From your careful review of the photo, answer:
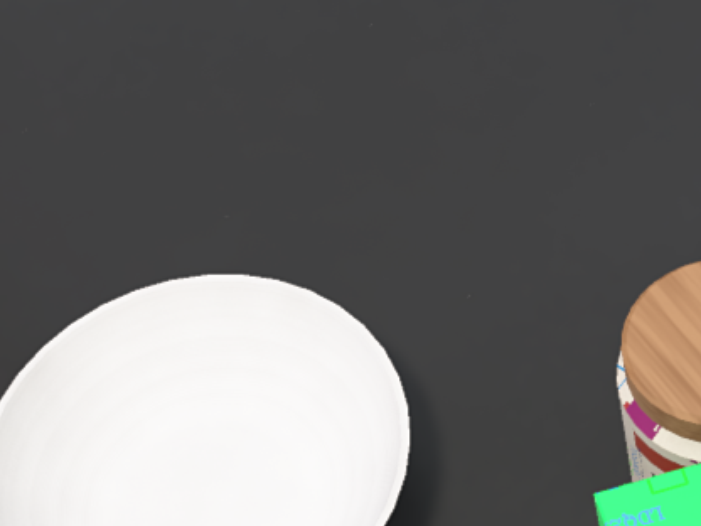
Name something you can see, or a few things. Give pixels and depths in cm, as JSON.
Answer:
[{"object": "bowl", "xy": [192, 464], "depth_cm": 89.3}]

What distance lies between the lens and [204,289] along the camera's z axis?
0.904 metres

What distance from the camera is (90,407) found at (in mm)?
904

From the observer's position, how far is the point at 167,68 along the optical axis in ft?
3.379

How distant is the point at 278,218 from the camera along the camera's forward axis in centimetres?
96.6

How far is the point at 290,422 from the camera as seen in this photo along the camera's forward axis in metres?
0.897

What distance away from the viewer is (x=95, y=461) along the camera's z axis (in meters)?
0.898

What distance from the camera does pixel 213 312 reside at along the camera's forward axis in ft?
2.977
